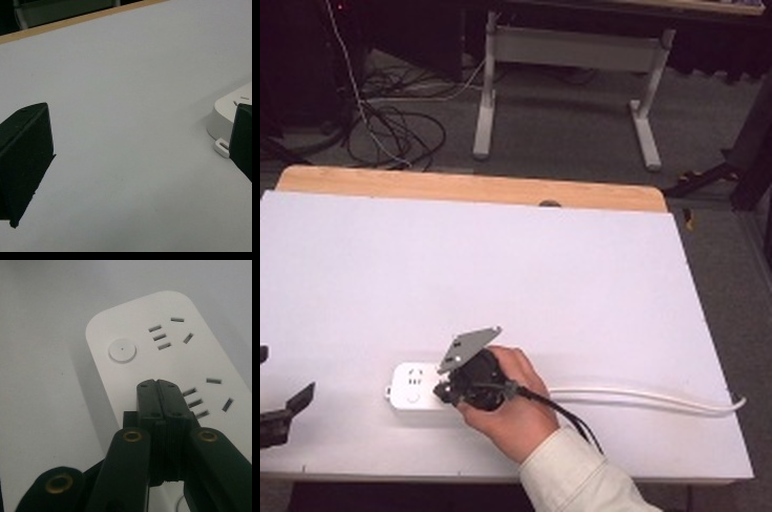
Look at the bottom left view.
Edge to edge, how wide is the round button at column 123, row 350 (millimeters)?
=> 15 mm
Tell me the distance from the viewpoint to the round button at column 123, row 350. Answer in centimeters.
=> 12.5 cm
